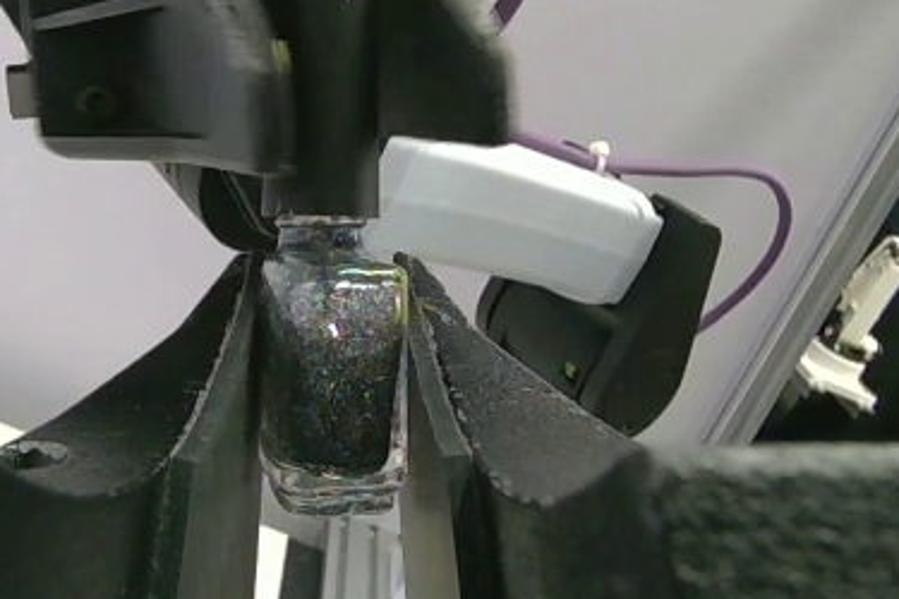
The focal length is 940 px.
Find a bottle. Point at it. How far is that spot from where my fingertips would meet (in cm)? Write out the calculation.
Where the fingertips would meet: pixel (330, 273), depth ≈ 14.9 cm
Bottle: pixel (332, 317), depth ≈ 12.0 cm
Ahead = object depth - fingertip depth = 12.0 - 14.9 = -2.9 cm
Right of the fingertips ≈ 0.1 cm
Down from the fingertips ≈ 0.2 cm
Straight-line distance = sqrt(ahead^2 + right^2 + down^2) = sqrt((-2.9)^2 + 0.1^2 + 0.2^2) = 2.9 cm
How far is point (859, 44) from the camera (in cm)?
76.8
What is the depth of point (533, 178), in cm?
38.0
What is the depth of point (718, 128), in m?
0.790
